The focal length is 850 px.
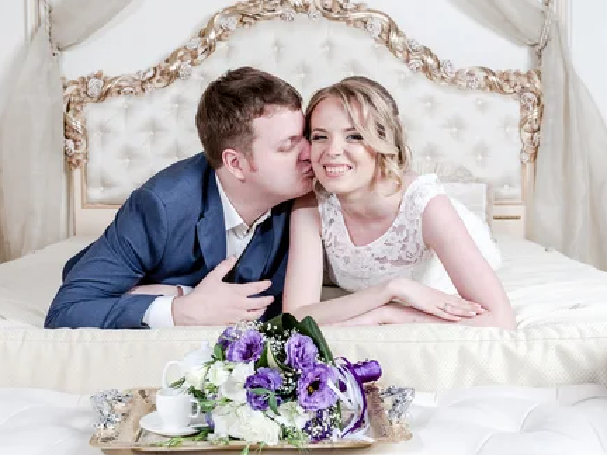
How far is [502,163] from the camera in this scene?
13.9 ft

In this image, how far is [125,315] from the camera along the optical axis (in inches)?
80.8

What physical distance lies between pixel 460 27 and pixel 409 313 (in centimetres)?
261

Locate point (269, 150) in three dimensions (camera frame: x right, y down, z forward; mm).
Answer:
(-89, -198, 2203)

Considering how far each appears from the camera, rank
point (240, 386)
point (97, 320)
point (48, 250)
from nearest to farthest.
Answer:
point (240, 386)
point (97, 320)
point (48, 250)

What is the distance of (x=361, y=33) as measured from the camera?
166 inches

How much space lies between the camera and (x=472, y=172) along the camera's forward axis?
4243 mm

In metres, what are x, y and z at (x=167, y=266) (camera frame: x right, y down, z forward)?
(-0.36, 0.10, 2.27)

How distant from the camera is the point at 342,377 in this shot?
4.73ft

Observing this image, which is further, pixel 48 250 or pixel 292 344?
pixel 48 250

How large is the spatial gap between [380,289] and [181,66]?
95.3 inches

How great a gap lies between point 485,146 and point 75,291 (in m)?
2.66

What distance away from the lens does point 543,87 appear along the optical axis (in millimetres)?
4213

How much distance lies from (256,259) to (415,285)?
1.66ft

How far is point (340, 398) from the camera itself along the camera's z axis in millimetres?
1384

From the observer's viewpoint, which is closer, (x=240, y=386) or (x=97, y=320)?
(x=240, y=386)

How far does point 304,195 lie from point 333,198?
0.10 m

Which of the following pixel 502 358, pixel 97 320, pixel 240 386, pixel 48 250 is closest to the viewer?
pixel 240 386

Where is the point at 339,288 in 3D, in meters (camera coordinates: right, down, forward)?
(0.12, 0.20, 2.81)

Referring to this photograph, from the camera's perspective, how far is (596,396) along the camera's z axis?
169 cm

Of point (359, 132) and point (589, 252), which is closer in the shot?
point (359, 132)

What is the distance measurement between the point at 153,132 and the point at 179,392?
295 cm

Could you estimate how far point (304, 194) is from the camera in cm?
240
